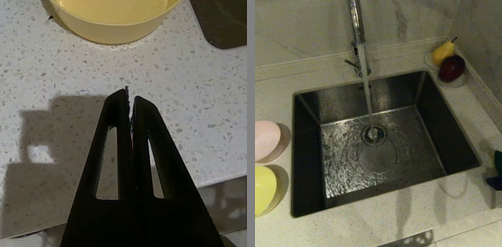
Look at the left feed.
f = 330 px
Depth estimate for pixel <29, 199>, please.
24 centimetres
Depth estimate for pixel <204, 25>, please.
29 centimetres
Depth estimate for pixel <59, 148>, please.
25 centimetres
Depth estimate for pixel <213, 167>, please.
26 centimetres
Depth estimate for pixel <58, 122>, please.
26 centimetres
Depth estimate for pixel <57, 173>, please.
24 centimetres
